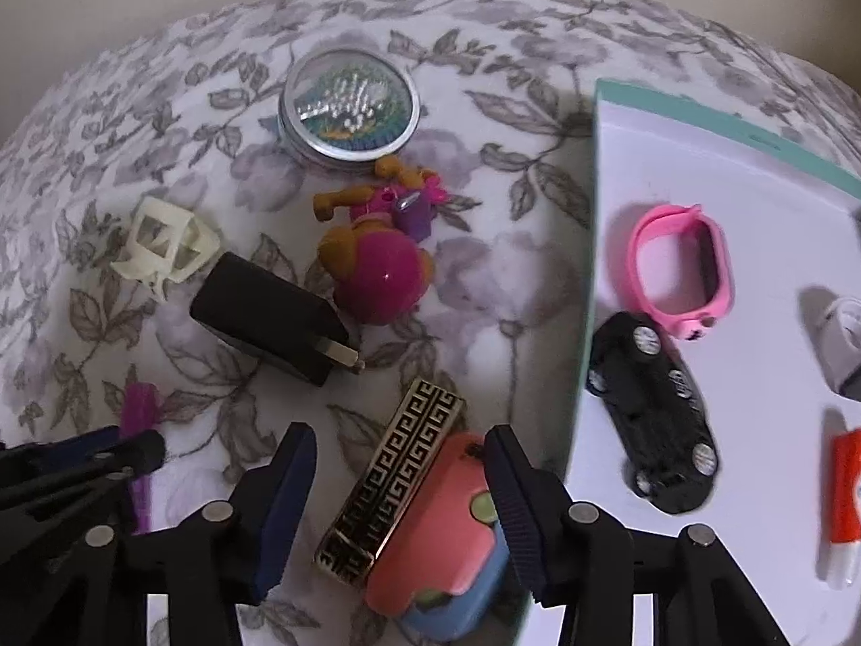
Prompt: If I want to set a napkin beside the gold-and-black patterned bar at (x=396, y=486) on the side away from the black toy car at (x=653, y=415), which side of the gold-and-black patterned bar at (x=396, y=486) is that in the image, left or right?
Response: Left

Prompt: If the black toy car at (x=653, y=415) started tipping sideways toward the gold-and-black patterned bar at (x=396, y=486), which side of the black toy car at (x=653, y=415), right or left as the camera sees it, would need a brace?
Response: Left

